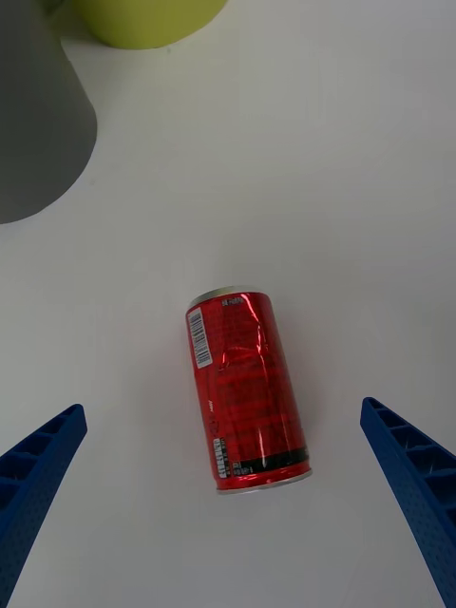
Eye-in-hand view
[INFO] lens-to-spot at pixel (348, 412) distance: 22.1 cm
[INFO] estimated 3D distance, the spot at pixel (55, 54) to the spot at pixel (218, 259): 18.6 cm
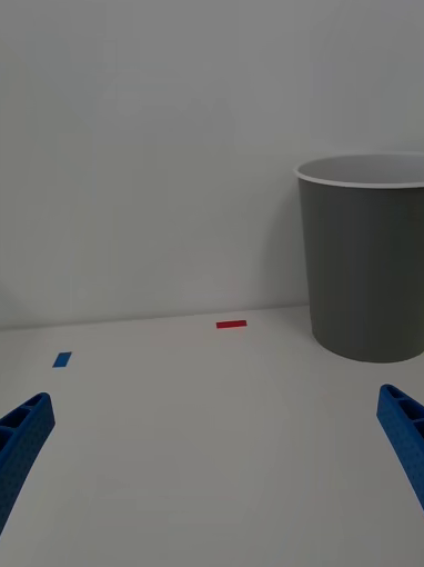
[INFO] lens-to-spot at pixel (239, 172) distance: 61.4 cm
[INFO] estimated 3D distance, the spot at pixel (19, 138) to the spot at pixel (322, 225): 41.7 cm
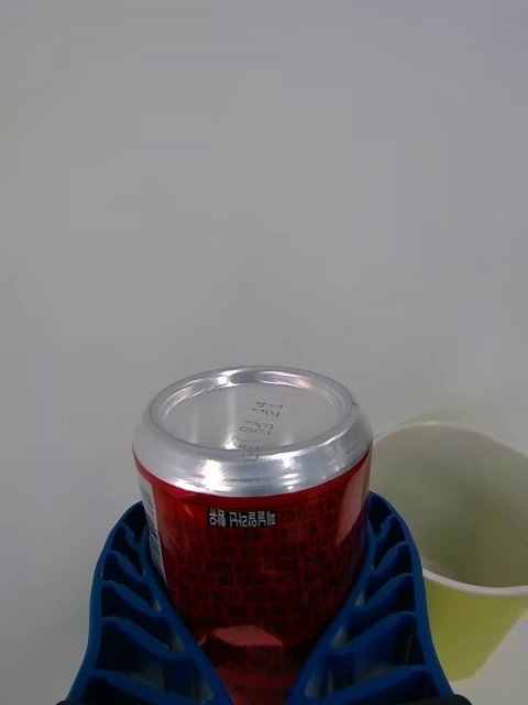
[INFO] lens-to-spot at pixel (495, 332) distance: 49.7 cm
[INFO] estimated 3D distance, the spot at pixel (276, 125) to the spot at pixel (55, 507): 33.0 cm
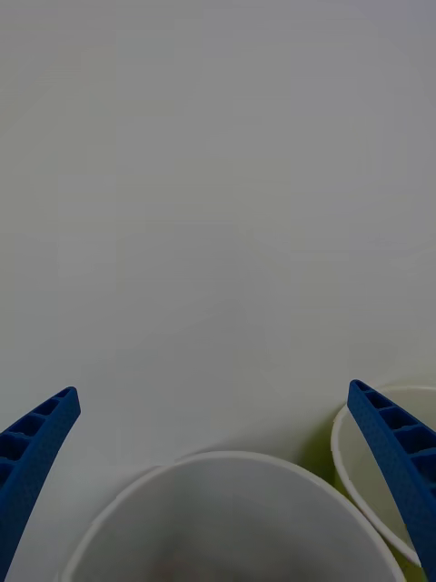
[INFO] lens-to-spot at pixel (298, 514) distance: 27.8 cm
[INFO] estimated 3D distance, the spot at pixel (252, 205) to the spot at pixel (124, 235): 8.6 cm
